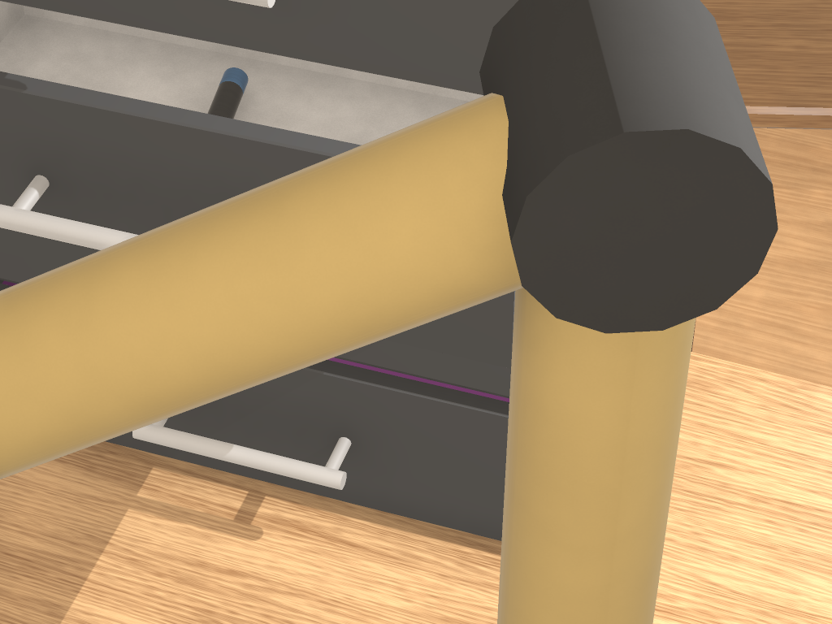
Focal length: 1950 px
### which one is more distant the spot at (340, 454) or the spot at (523, 576)
Tell me briefly.
That would be the spot at (340, 454).

### Could you work out the distance between the spot at (777, 129) and the spot at (227, 468)? Tell me briefly.
I'd say 1.847m.

### The spot at (643, 88) — depth? Tell me briefly.
The camera is 0.617m from the spot at (643, 88).

### The spot at (391, 473) — depth? Tell me briefly.
Close to 1.173m.

### Work out how far the spot at (777, 129) is from the camera's viewpoint. Tell me briefly.
That's 2.907m.

### Say how far the spot at (523, 576) is from the spot at (643, 88). Tell me briefly.
It comes to 0.246m.

### What is the true 3D distance from the spot at (340, 454) to the spot at (391, 473)? Tell me briefly.
Looks like 0.036m.

